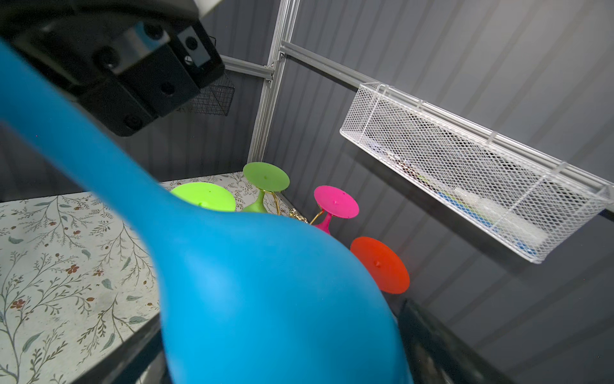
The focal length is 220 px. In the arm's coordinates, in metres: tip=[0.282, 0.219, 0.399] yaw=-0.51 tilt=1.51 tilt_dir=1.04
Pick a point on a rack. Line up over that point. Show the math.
Rack: pixel (529, 205)
Going straight down, the gripper lands at: (293, 310)
Error right in the image ~ 0.333 m
Error up in the image ~ 0.182 m
Image right, in the arm's axes = (cos(yaw), sin(yaw)) = (cos(-0.51), sin(-0.51)) = (0.873, -0.488)
Image up, in the arm's axes = (-sin(yaw), cos(yaw)) = (0.488, 0.873)
Move = error right * image right + error up * image up = 0.333 * (0.873, -0.488) + 0.182 * (0.488, 0.873) = (0.380, -0.004) m
Goal = tip + move = (0.282, 0.219) + (0.380, -0.004) = (0.662, 0.215) m
Length of the move = sqrt(0.380**2 + (-0.004)**2) = 0.380 m
Lined up before the move (within 0.02 m)? 0.380 >= 0.02, so no
